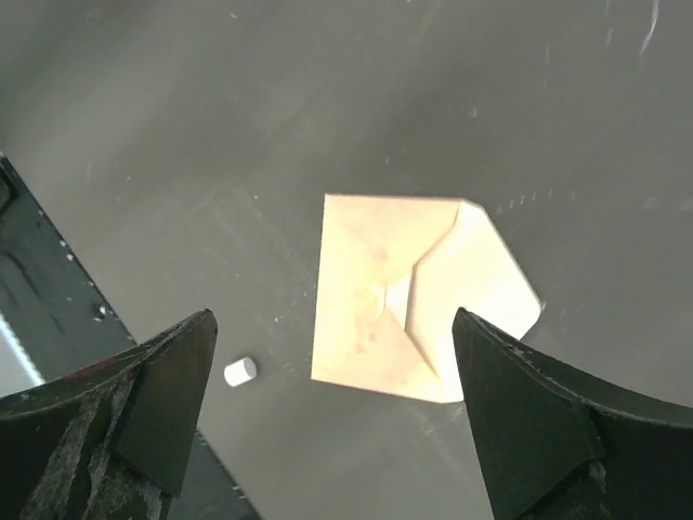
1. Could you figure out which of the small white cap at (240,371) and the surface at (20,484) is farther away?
the small white cap at (240,371)
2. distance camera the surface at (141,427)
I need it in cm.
9.2 cm
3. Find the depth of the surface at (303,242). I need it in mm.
372 mm
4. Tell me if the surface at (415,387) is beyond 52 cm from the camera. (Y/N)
N
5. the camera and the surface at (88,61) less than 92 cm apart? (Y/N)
Y
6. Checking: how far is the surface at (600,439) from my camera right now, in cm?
6.6 cm
